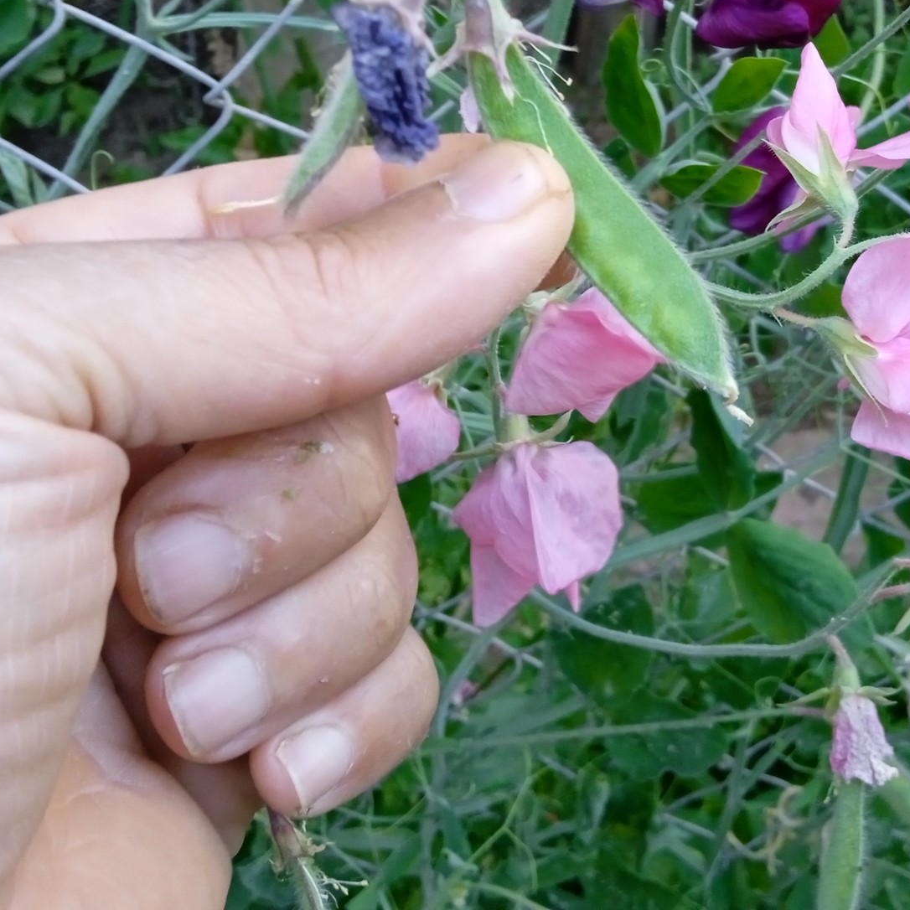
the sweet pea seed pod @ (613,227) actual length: 5.8 cm
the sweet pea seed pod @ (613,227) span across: 1.1 cm
